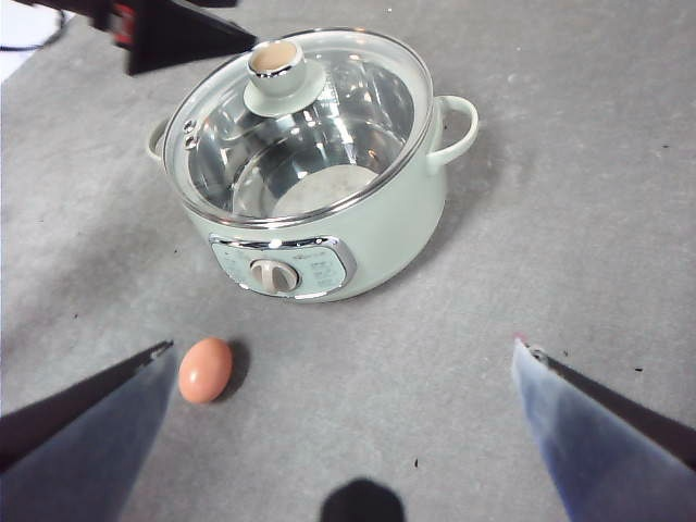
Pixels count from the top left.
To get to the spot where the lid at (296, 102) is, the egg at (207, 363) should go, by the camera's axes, 8.1 cm to the right, 21.3 cm up and 3.8 cm back.
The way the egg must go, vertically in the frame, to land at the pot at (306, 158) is up.
